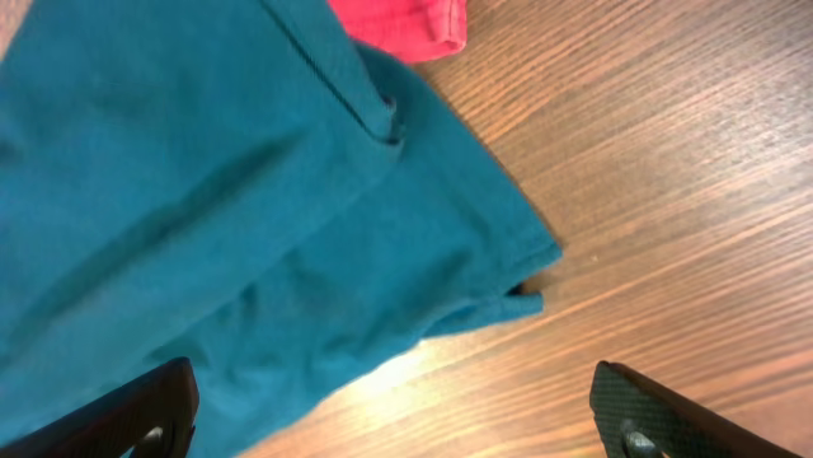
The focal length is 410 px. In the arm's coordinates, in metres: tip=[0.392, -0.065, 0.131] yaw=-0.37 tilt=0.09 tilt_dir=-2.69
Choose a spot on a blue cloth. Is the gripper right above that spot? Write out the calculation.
Blue cloth: pixel (267, 222)
Spot straight below the gripper: (420, 169)
Gap right in the picture ~ -0.079 m
Gap up in the picture ~ -0.024 m
Picture right, in the arm's axes = (cos(yaw), sin(yaw)) = (cos(-0.37), sin(-0.37)) = (0.932, -0.362)
Picture up, in the arm's axes = (-sin(yaw), cos(yaw)) = (0.362, 0.932)
Move = gap right * picture right + gap up * picture up = -0.079 * (0.932, -0.362) + (-0.024) * (0.362, 0.932) = (-0.082, 0.006) m
Goal = tip + move = (0.392, -0.065) + (-0.082, 0.006) = (0.310, -0.059) m
Distance to move = sqrt((-0.082)**2 + 0.006**2) = 0.082 m
Lined up (within 0.02 m)? 0.082 >= 0.02, so no
